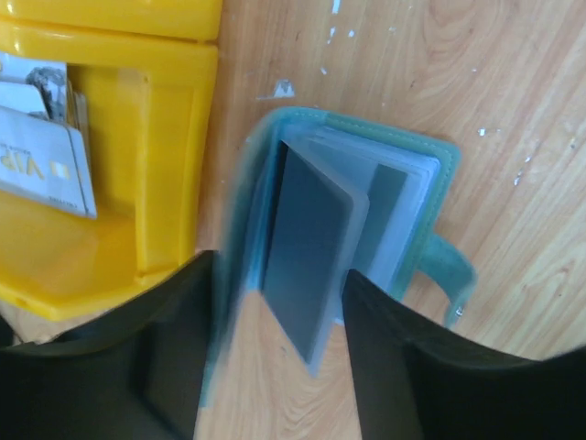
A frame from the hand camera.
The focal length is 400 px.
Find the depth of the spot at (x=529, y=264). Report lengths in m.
0.181 metres
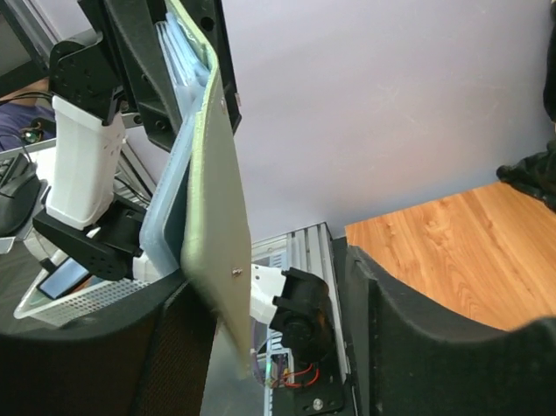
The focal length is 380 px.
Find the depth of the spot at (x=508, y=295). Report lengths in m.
0.525 metres
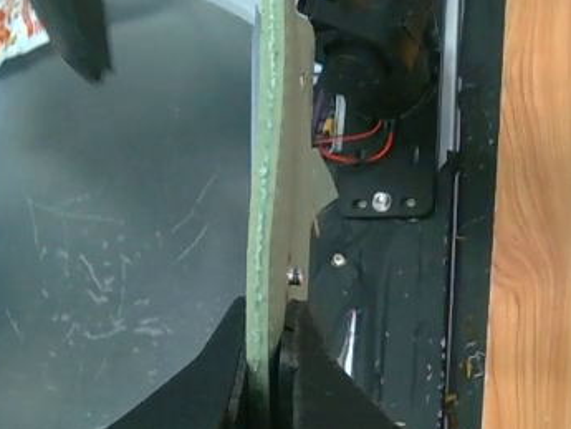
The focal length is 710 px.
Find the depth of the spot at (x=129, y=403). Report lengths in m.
0.533 metres
